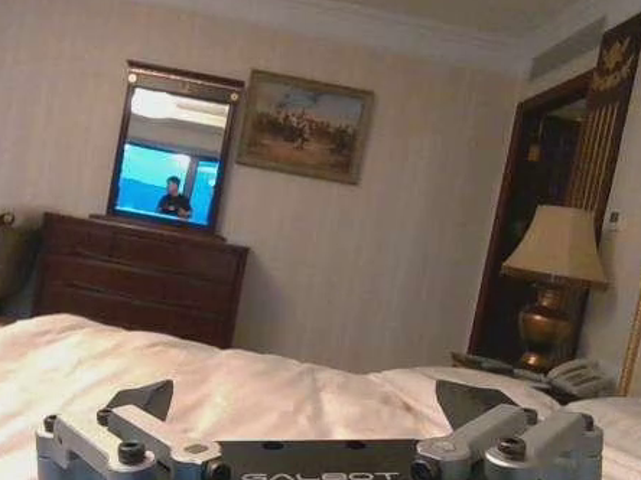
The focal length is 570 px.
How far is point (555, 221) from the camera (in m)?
2.40
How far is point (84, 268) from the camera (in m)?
3.13
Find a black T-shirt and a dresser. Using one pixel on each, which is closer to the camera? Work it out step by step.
Black T-shirt: pixel (172, 203), depth ≈ 357.3 cm
Dresser: pixel (130, 276), depth ≈ 314.1 cm
Comparison: 314.1 < 357.3
Answer: dresser
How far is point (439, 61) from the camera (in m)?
3.64
